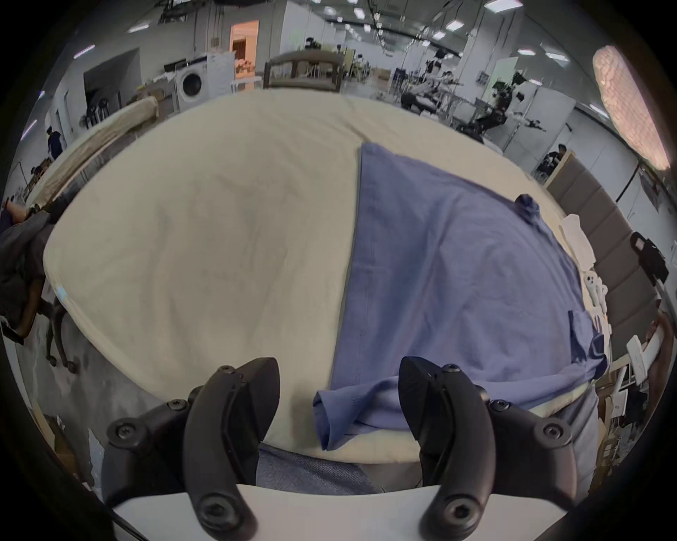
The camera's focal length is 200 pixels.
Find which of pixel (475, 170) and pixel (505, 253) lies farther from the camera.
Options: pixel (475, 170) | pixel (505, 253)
pixel (475, 170)
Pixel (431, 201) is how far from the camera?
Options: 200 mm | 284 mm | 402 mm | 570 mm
284 mm
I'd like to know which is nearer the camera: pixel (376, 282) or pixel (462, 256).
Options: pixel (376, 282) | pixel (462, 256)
pixel (376, 282)
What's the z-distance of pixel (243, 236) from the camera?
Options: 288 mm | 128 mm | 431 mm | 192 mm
192 mm
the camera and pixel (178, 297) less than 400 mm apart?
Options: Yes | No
Yes
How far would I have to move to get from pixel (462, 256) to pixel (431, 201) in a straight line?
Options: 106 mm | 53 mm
106 mm
